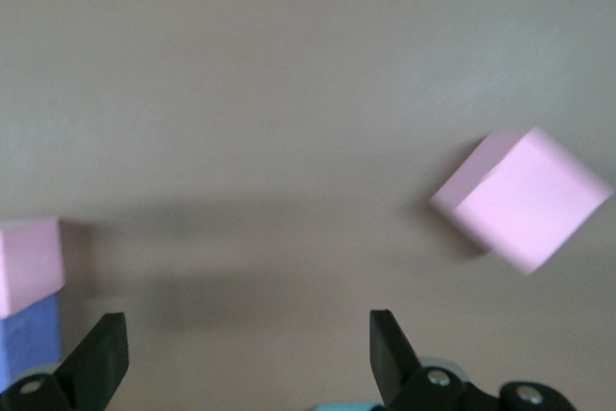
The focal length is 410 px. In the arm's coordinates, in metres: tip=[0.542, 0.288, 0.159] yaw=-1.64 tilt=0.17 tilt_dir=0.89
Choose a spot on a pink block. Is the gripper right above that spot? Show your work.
Pink block: at (522, 193)
Going straight down, the gripper lands at: (289, 239)
Offset right in the image ≈ 0.145 m
Offset up in the image ≈ 0.040 m
Image right, in the arm's axes = (cos(yaw), sin(yaw)) = (cos(-1.64), sin(-1.64)) = (-0.069, -0.998)
Image up, in the arm's axes = (-sin(yaw), cos(yaw)) = (0.998, -0.069)
Move = offset right * image right + offset up * image up = 0.145 * (-0.069, -0.998) + 0.040 * (0.998, -0.069) = (0.030, -0.147) m
New position = tip + move = (0.542, 0.288) + (0.030, -0.147) = (0.572, 0.141) m
Length of the move = sqrt(0.030^2 + (-0.147)^2) = 0.150 m
Lined up (within 0.02 m)? 0.150 >= 0.02, so no
